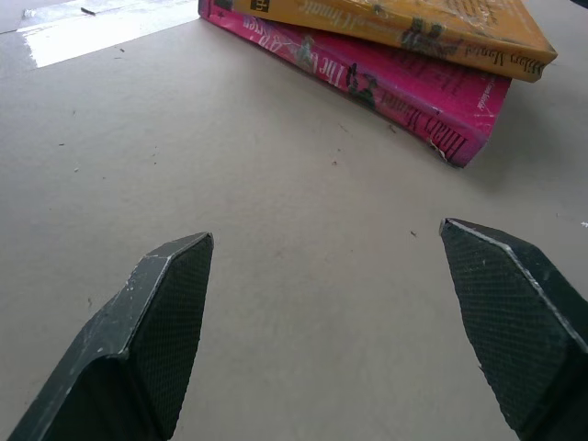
1. Does the camera see the spot at 348,138 at a greater distance than the spot at 357,301? Reply YES or NO.
YES
2. What distance separates the spot at 151,408 from the camera? [centimeters]
6.3 cm
3. What distance separates the spot at 457,224 from the camera? [centimeters]
9.5 cm
4. closer to camera: the spot at 504,335 or the spot at 415,410?
The spot at 504,335
5. Please compute the straight-line distance between the spot at 504,335 and the spot at 348,138. [centimeters]
17.3 cm
6. How far off is the spot at 414,117 from whoever took this picture? [centimeters]
22.6 cm
